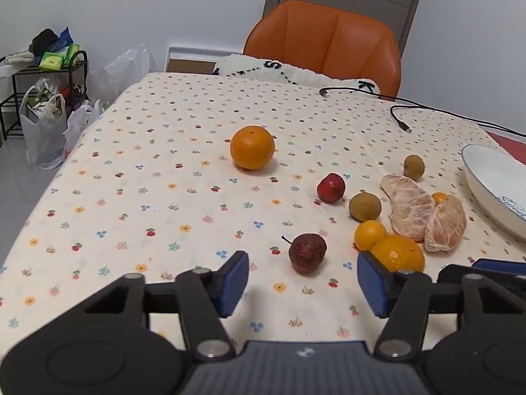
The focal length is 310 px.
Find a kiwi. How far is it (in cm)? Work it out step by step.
Pixel: (365, 205)
Endpoints: (349, 209), (380, 203)
Span in the image = √((380 - 349)² + (209 - 203)²) = 32 px
True span ≈ 2.7 cm
Depth = focal length × true span / span in the image = 310 × 2.7 / 32 = 26.2 cm
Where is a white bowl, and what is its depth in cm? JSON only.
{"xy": [515, 197], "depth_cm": 37.3}
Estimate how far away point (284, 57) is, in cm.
90.2
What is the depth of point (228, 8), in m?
1.443
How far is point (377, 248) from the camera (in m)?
0.202
